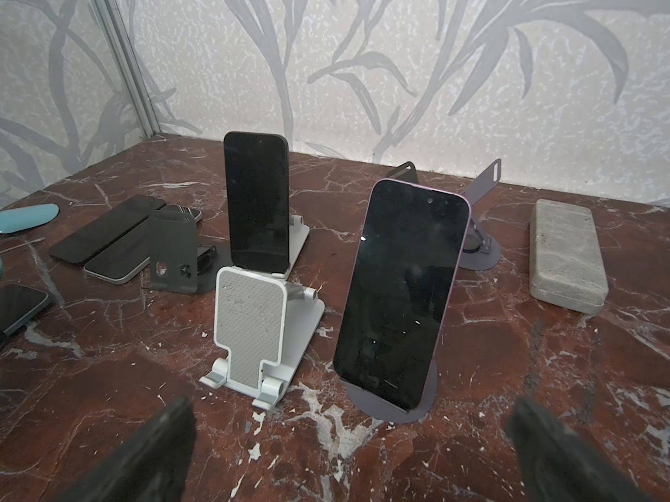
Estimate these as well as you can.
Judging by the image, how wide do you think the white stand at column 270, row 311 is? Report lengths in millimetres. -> 85 millimetres
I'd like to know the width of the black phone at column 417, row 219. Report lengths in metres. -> 0.069 metres
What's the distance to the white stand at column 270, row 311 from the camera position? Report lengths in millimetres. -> 249 millimetres
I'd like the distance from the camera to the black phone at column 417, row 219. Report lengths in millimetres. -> 219 millimetres
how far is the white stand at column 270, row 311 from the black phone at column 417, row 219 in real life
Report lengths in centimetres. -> 13.1 centimetres
